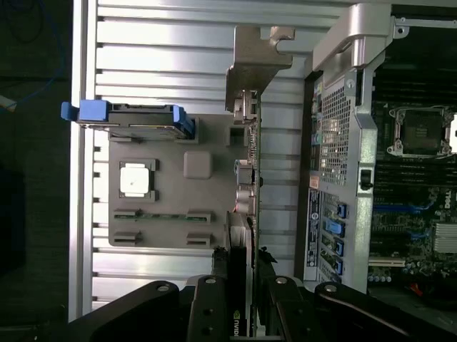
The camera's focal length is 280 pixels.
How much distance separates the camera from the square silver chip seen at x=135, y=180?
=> 416 mm
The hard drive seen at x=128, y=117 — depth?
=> 280 mm
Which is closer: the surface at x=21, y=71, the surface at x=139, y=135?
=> the surface at x=139, y=135
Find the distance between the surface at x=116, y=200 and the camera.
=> 429 mm
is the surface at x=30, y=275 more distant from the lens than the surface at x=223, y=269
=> yes
